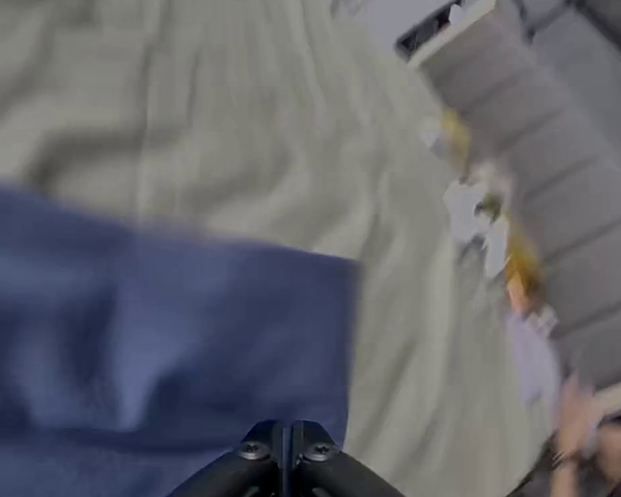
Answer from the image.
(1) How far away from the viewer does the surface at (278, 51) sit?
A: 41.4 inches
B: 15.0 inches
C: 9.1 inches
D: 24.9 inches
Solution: B: 15.0 inches
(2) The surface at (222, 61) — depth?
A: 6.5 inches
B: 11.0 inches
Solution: B: 11.0 inches
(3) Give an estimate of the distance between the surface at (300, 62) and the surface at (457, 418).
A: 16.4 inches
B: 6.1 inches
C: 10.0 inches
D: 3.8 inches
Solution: A: 16.4 inches
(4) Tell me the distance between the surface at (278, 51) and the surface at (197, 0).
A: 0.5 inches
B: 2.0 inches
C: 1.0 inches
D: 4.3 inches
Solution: D: 4.3 inches
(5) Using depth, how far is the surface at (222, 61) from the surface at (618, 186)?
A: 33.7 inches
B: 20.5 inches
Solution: A: 33.7 inches
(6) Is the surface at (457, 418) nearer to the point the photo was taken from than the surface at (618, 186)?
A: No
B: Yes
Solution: B: Yes
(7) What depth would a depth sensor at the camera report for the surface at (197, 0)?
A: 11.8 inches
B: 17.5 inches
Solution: A: 11.8 inches
